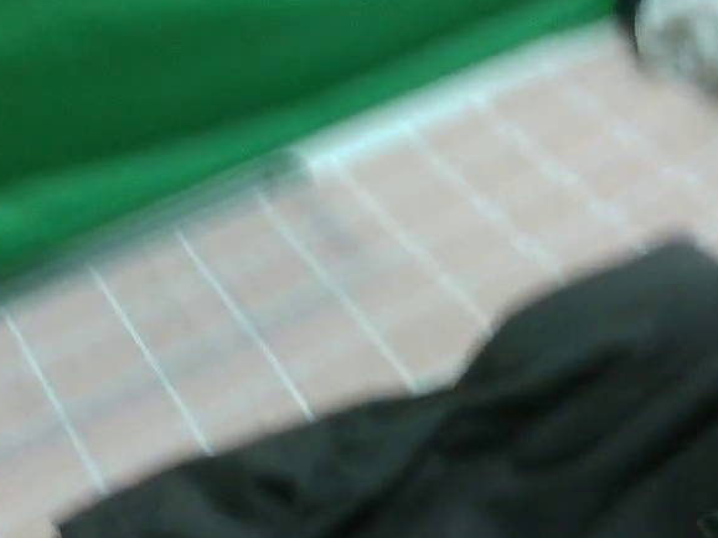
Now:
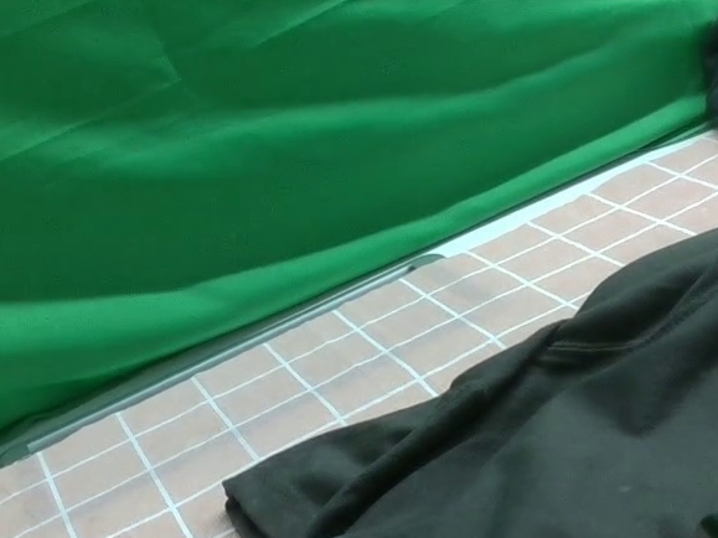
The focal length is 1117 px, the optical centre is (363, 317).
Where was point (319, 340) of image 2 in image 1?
[164, 286]
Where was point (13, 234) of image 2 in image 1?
out of view
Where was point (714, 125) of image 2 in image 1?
[624, 24]
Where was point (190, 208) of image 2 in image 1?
[7, 110]
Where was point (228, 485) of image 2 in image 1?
[62, 527]
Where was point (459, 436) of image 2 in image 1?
out of view
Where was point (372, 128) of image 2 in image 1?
[242, 13]
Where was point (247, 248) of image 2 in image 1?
[78, 153]
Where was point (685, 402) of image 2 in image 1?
[597, 532]
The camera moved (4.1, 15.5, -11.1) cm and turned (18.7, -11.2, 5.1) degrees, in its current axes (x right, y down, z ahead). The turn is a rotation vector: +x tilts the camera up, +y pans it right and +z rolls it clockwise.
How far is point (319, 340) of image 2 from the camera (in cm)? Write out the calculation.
In image 1: (164, 286)
Lens distortion: small
Corrected for the turn = (164, 286) rotated by (-18.7, 11.2, -5.1) degrees = (397, 668)
Shift in y = 668 - 340 = 328 px
Pixels from centre = 668 - 317 = 351 px
Depth = (focal length * move down - pixels from centre * move ahead) / shift = (1117 * 15.5 - 351 * (-11.1)) / 328 = (17313.5 - (-3896.1)) / 328 = 21209.6 / 328 = 64.7 cm
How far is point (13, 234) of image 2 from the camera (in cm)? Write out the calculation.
In image 1: out of view, so can't triangulate
Depth by eye ~ 62.3 cm
